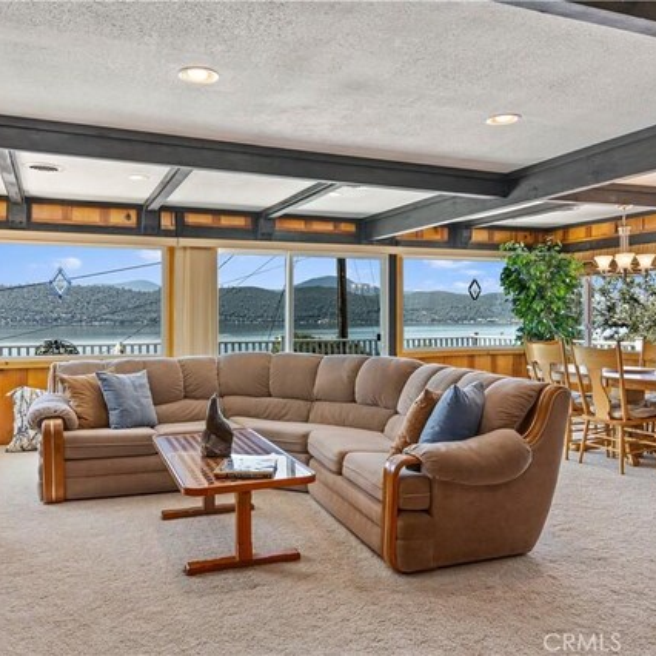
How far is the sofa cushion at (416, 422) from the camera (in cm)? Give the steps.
Opposite edges: (430, 389), (398, 454)
Real span ≈ 40.0 cm
Span in pixels = √((430 − 398)² + (454 − 389)²) = 72 px
Focal length ≈ 580 px
Distance = focal length × real span / span in pixels = 580 × 40.0 / 72 = 322.2 cm
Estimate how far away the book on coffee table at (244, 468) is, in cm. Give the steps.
Opposite edges: (215, 468), (276, 468)
Real span ≈ 32.1 cm
Span in pixels = 276 − 215 = 61 px
Distance = focal length × real span / span in pixels = 580 × 32.1 / 61 = 305.2 cm
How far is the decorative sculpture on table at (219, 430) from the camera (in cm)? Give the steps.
Opposite edges: (217, 395), (209, 458)
Real span ≈ 36.3 cm
Span in pixels = √((217 − 209)² + (458 − 395)²) = 64 px
Distance = focal length × real span / span in pixels = 580 × 36.3 / 64 = 329.0 cm
